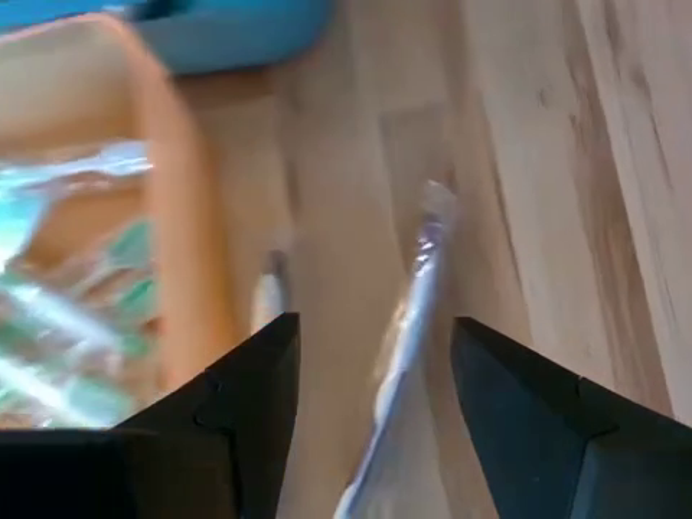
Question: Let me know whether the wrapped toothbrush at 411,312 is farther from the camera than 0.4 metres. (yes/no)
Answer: No

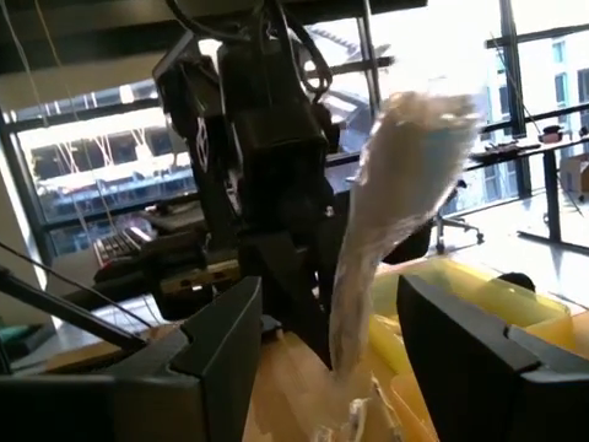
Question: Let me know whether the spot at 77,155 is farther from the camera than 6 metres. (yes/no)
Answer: No

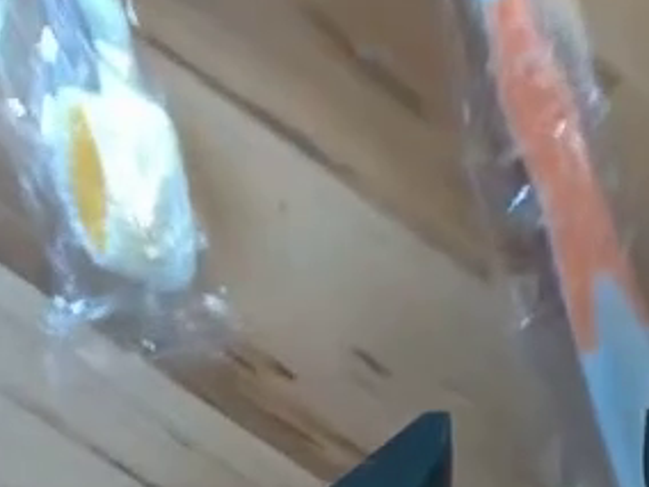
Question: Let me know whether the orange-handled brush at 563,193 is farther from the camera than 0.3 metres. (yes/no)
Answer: No

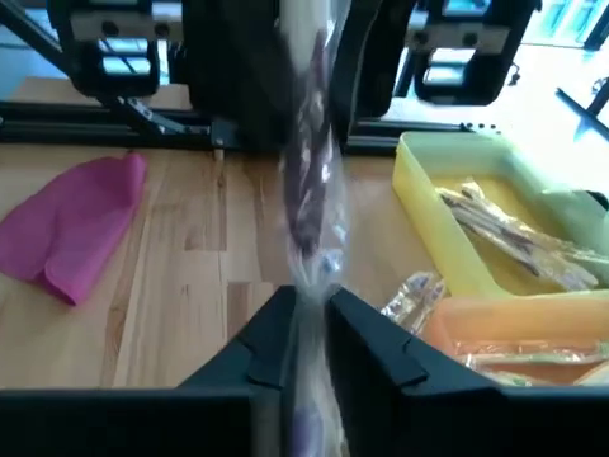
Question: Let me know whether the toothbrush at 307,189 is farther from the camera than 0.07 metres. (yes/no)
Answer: Yes

